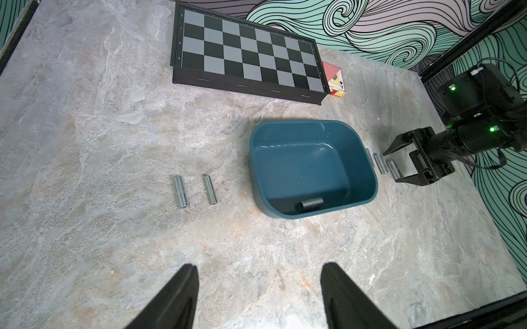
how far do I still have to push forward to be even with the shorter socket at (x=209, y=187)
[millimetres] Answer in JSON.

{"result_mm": 194}

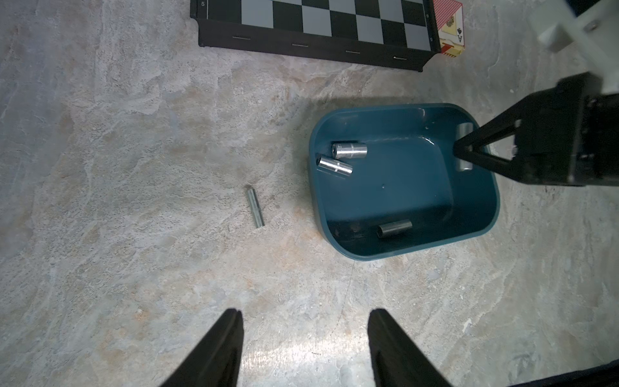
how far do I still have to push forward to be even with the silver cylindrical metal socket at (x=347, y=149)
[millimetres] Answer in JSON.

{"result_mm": 230}

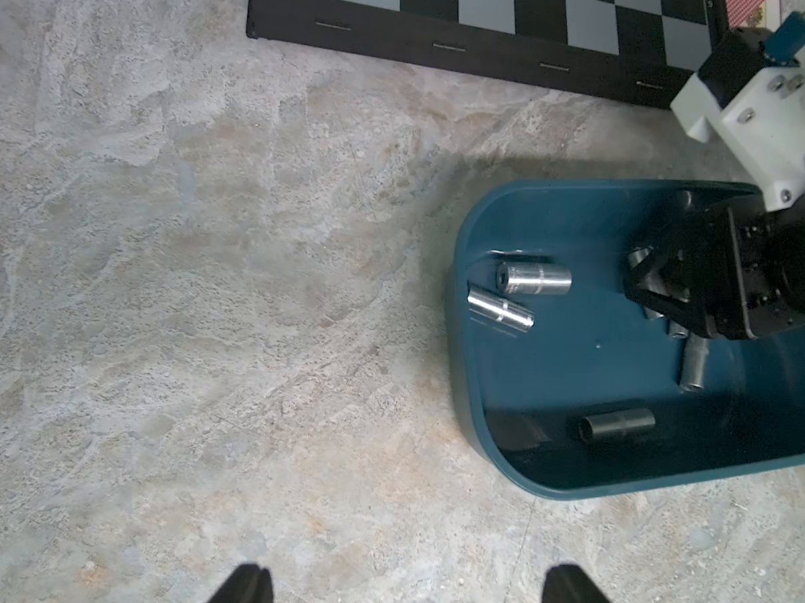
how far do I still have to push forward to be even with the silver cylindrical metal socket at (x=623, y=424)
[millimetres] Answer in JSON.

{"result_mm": 175}

